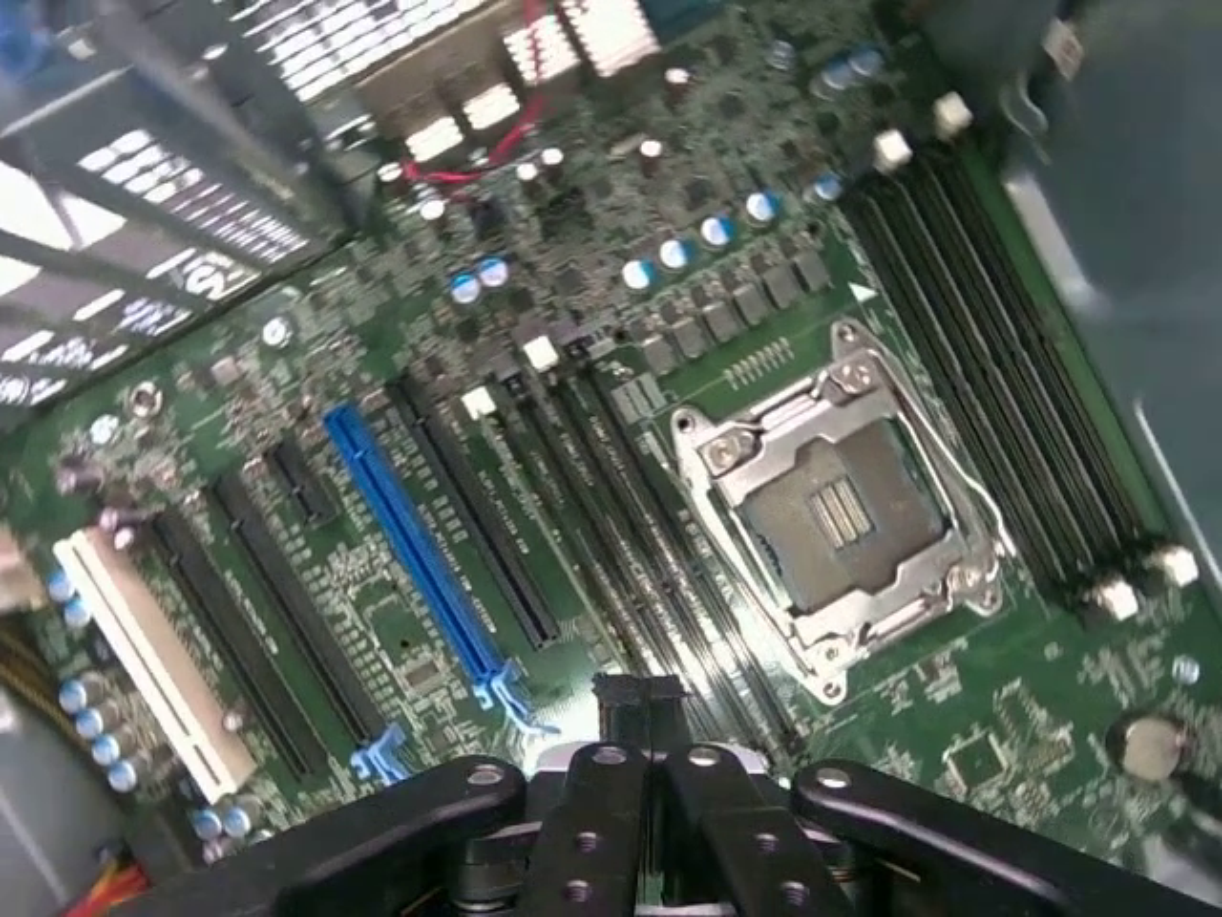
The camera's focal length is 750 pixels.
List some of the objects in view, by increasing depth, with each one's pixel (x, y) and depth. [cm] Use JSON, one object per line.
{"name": "white PCI slot", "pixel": [123, 606], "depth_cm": 21.0}
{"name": "blue capacitor", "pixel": [493, 272], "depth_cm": 21.3}
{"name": "blue capacitor", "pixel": [464, 289], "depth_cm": 21.3}
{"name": "black RAM slot", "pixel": [287, 463], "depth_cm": 21.4}
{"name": "green motherboard", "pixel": [400, 505], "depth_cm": 21.5}
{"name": "blue capacitor", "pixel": [638, 276], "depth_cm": 21.5}
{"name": "blue capacitor", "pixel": [75, 614], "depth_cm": 21.5}
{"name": "blue capacitor", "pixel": [716, 232], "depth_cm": 21.5}
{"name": "blue capacitor", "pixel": [762, 207], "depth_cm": 21.6}
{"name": "blue capacitor", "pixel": [674, 255], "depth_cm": 21.6}
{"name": "blue PCIe slot", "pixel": [413, 545], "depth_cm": 21.7}
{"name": "black PCIe slot", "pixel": [497, 549], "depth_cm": 22.1}
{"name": "blue capacitor", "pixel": [207, 822], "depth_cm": 22.1}
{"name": "black PCIe slot", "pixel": [287, 597], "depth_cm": 22.2}
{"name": "black PCIe slot", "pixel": [293, 738], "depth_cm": 22.2}
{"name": "black PCIe slot", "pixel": [625, 501], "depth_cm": 22.3}
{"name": "silver CPU socket", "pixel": [842, 507], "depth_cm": 22.7}

